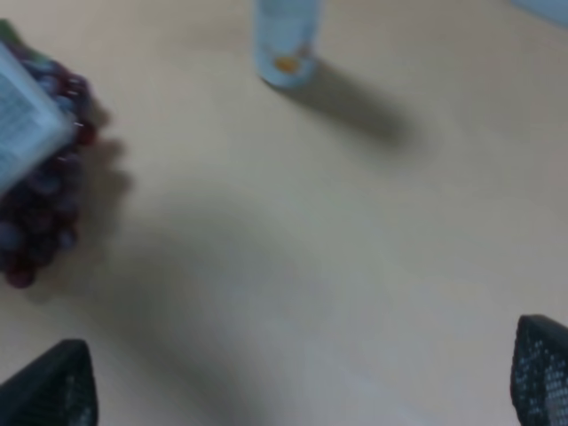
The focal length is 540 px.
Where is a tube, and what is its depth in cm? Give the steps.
Location: (287, 41)
Edge pixels: (254, 44), (312, 44)
Span in the image = 312 - 254 = 58 px
Real span ≈ 4.5 cm
Distance = focal length · real span / span in the image = 540 · 4.5 / 58 = 41.9 cm
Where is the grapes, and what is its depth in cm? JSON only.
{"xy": [41, 214], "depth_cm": 34.2}
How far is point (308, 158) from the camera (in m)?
0.422
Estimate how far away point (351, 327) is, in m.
0.374
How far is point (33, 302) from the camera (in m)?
0.361
